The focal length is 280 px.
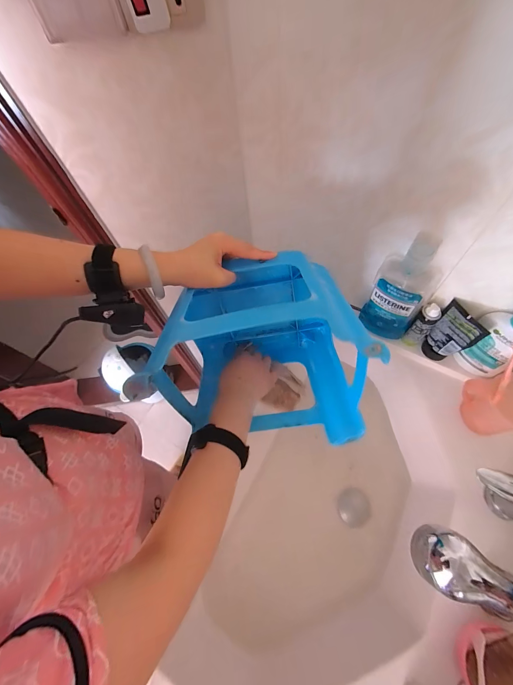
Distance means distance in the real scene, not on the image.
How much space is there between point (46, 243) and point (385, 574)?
2.235 ft

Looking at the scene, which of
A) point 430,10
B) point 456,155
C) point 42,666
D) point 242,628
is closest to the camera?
point 42,666

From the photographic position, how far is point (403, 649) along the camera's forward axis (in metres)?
0.377

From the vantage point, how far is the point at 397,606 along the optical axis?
423mm

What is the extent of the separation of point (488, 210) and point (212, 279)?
13.98 inches

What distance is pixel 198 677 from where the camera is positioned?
416mm

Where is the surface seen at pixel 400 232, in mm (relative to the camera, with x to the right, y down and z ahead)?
(223, -172, 408)

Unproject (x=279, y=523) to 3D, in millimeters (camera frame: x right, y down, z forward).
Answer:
(48, 354, 567)

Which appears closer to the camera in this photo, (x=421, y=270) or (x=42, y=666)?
(x=42, y=666)

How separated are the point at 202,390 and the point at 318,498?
1.094 feet

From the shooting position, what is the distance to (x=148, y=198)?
46.8 centimetres

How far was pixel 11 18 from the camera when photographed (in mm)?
280

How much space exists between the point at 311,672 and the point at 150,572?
34.5 centimetres

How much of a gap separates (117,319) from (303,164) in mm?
343

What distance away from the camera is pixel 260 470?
619mm

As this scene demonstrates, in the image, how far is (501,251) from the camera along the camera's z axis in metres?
0.351

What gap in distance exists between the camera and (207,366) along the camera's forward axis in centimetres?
52.4

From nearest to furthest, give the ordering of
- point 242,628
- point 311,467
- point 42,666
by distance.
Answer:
point 42,666, point 242,628, point 311,467

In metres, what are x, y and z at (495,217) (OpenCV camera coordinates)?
(0.298, -0.158, 0.323)

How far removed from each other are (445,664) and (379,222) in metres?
0.595

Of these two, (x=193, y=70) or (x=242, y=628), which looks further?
(x=242, y=628)

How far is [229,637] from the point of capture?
453 millimetres

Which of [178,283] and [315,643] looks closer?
[178,283]
